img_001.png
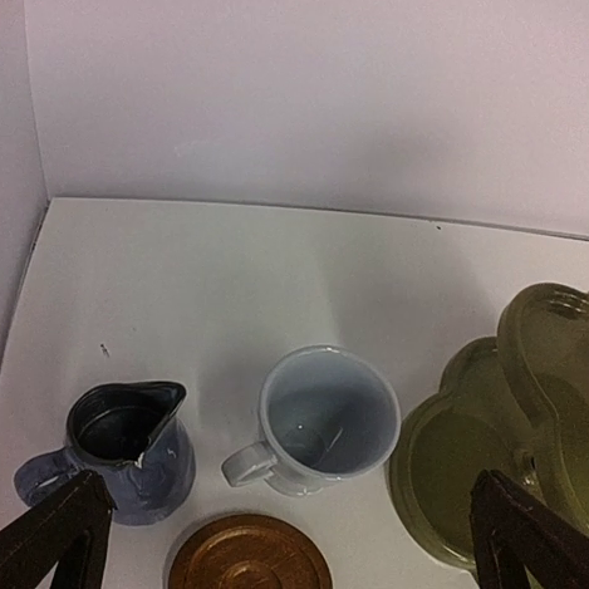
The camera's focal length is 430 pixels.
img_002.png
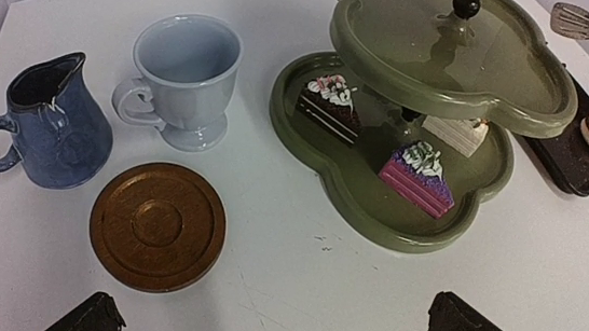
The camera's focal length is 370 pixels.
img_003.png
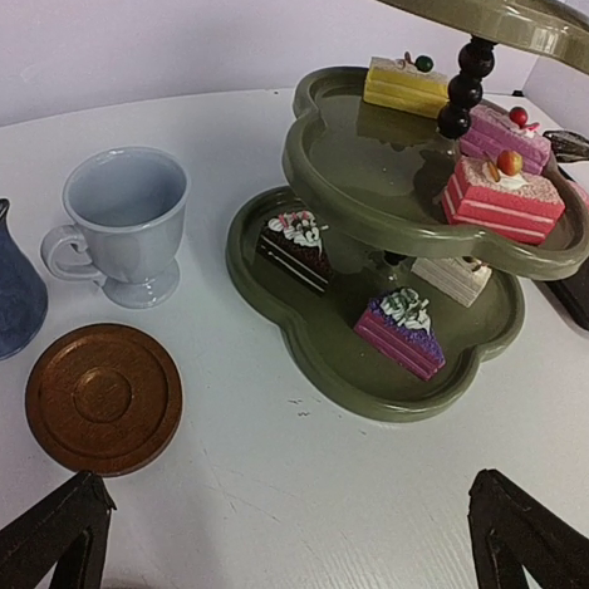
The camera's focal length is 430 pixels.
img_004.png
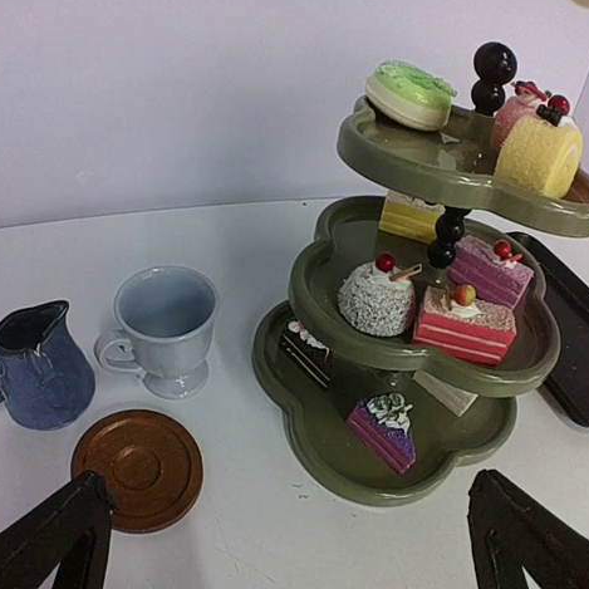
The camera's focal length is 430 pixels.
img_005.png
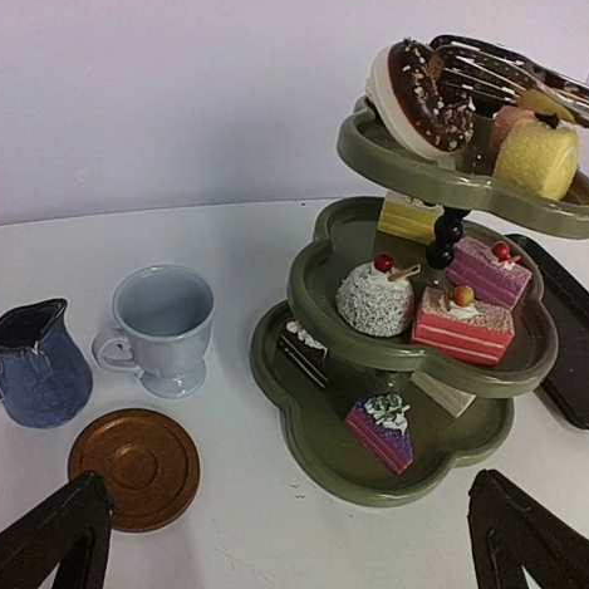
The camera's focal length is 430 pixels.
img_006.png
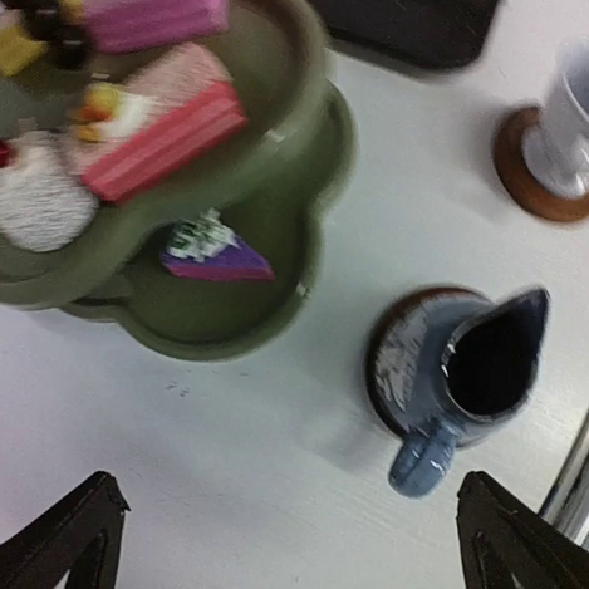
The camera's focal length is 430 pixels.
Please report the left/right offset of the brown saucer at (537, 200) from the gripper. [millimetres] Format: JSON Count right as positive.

{"right_mm": 183}

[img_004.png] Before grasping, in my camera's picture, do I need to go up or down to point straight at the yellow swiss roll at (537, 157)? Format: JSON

{"result": "up"}

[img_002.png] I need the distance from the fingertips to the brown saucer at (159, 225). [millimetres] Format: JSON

{"result_mm": 203}

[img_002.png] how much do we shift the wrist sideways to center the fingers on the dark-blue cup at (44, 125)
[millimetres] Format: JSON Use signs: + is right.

{"right_mm": -176}

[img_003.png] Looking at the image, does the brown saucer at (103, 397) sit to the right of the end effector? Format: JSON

{"result": false}

